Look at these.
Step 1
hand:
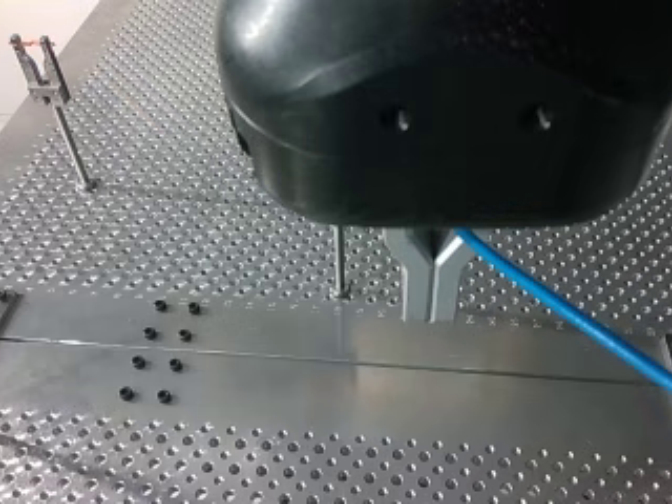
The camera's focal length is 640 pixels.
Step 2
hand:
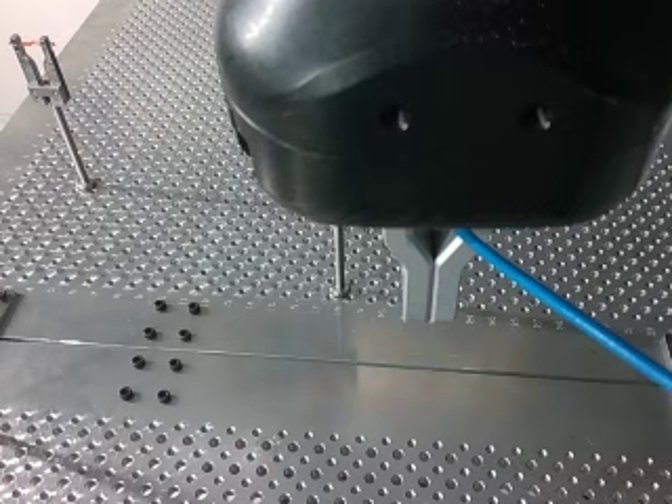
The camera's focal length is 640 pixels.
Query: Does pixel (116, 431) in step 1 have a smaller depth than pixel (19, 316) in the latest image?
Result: yes
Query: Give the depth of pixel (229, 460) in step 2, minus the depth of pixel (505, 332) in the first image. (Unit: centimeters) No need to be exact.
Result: -7 cm
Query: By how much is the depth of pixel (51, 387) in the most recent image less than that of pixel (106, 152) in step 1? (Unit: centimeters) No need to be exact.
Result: 21 cm
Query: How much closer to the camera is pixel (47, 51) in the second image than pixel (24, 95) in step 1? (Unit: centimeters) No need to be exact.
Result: 130 cm
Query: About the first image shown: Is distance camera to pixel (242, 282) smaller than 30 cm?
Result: no
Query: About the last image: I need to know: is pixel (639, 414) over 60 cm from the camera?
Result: no
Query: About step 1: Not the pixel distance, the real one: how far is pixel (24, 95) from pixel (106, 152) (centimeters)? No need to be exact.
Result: 134 cm
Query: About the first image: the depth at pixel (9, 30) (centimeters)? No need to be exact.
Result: 173 cm
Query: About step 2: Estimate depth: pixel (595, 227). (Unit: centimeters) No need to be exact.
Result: 64 cm
